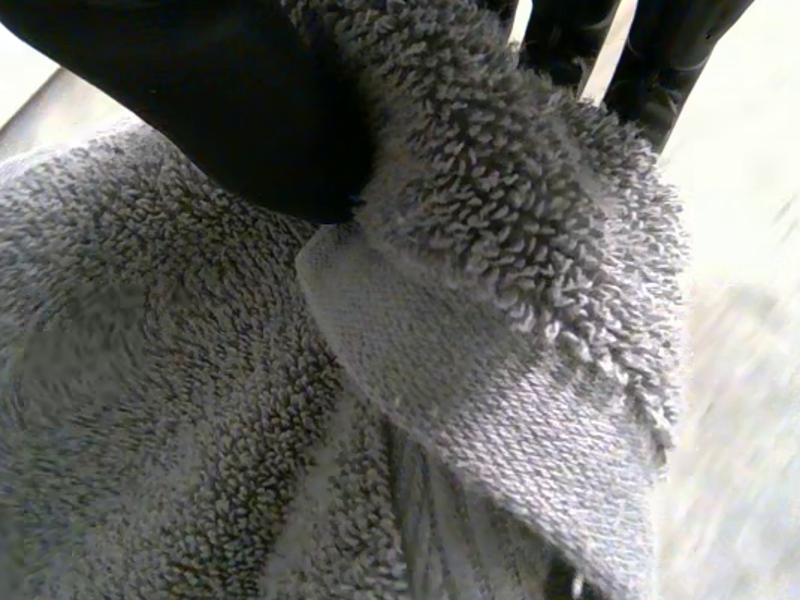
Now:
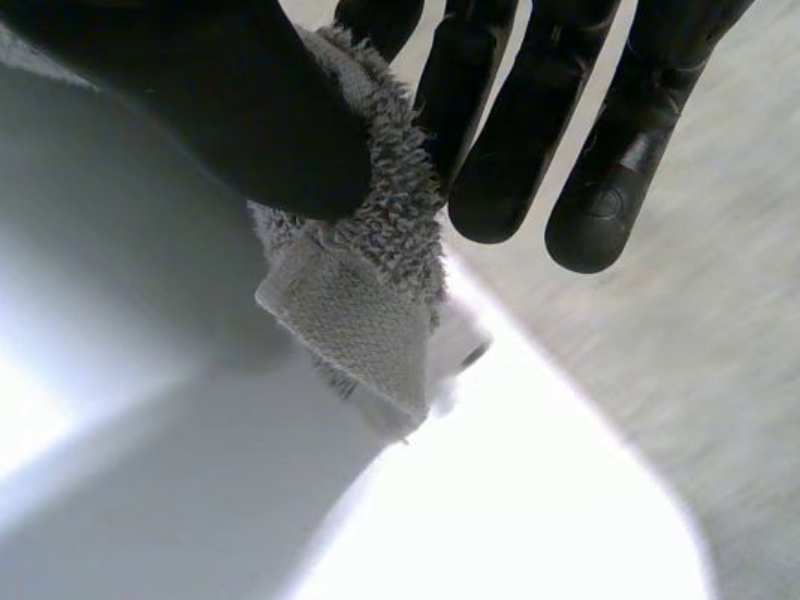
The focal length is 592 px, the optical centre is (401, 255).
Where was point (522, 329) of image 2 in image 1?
out of view
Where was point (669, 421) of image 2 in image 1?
out of view
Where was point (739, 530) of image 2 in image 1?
out of view
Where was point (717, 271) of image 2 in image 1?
out of view
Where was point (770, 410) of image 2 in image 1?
out of view
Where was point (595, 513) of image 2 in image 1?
out of view
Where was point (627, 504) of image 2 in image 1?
out of view
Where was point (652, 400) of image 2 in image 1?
out of view
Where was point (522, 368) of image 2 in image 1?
out of view
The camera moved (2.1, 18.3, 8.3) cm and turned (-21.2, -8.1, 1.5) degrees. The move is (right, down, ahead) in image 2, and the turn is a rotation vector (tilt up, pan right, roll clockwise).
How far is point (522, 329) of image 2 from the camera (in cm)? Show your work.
In image 1: out of view, so can't triangulate
Depth ≈ 60.7 cm
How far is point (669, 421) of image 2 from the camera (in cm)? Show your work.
In image 1: out of view, so can't triangulate
Depth ≈ 57.1 cm
